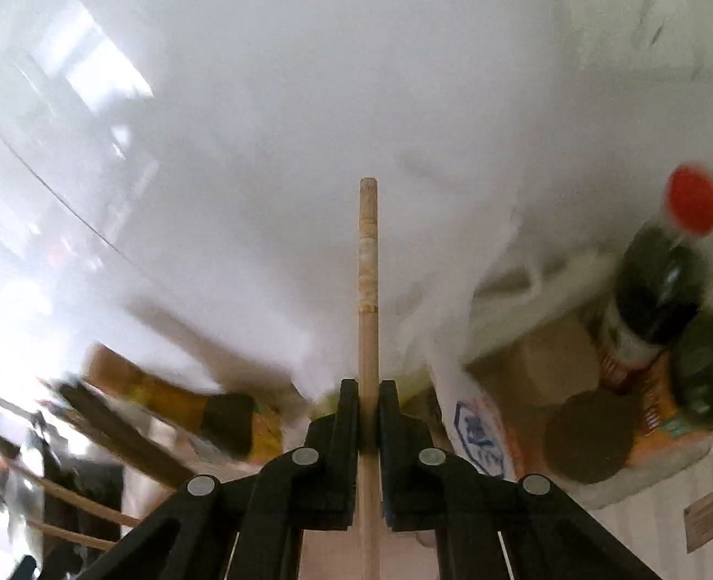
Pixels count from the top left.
Which one is deeper in the image, pixel (487, 112) or the white plastic bag at (458, 282)?

the white plastic bag at (458, 282)

What's the distance from my viewpoint to the red-capped bottle at (660, 282), in m?

0.123 m

What is the distance between the camera and pixel (126, 83), in m?

0.086 m

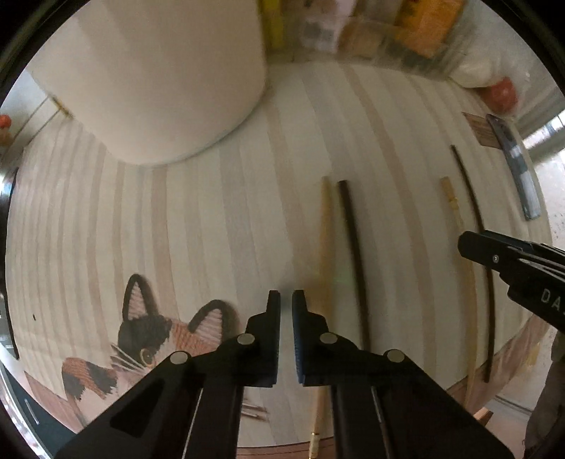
Which one is deeper in the image, the cream utensil holder at (159, 78) or the light chopstick at (326, 233)?

the light chopstick

What's the distance from my viewpoint to pixel (304, 358), in m?

0.070 m

What is the distance between the camera and pixel (196, 186), in m?

0.137 m

